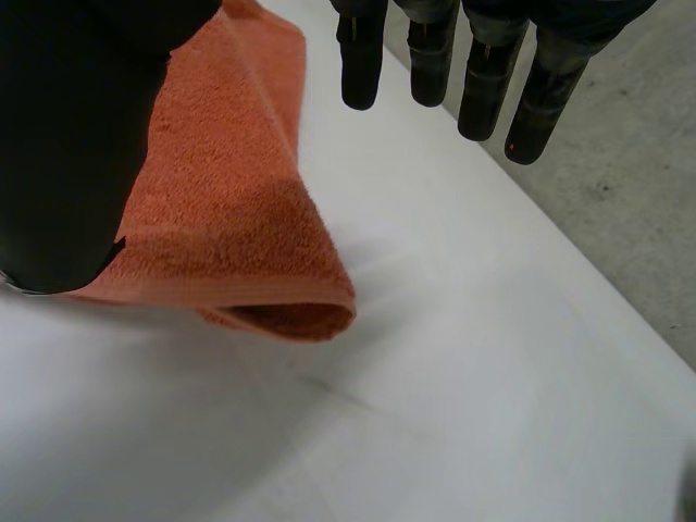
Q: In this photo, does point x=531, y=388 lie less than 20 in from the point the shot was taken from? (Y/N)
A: Y
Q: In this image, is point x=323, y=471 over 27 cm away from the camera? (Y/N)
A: N
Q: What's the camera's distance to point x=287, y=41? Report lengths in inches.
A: About 17.2 in.
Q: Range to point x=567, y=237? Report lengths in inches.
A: 23.4 in, roughly.
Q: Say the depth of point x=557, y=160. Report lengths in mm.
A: Around 586 mm.
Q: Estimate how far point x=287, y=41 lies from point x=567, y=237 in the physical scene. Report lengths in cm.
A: Around 44.4 cm, point to point.
